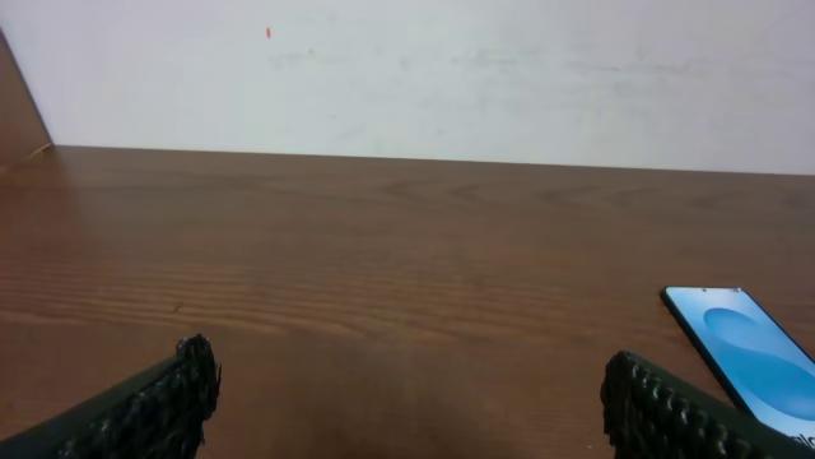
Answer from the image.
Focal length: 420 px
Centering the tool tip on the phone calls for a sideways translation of 254 mm to the right.
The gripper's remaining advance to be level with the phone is 151 mm.
